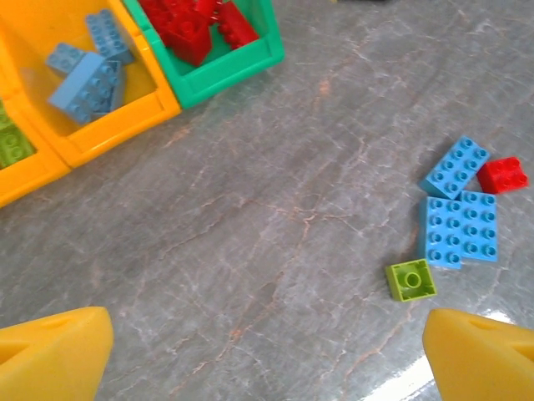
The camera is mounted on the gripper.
Would moving the gripper left take it away from the green container near (227, 66)?
(A) No (B) Yes
=> A
For horizontal centring in the photo, must the orange-yellow bin near (34, 25) travel left or right?
(A) left (B) right
=> B
Which vertical direction, in this photo, should the gripper move to put distance between itself and the green container near (227, 66)?
(A) down (B) up
=> A
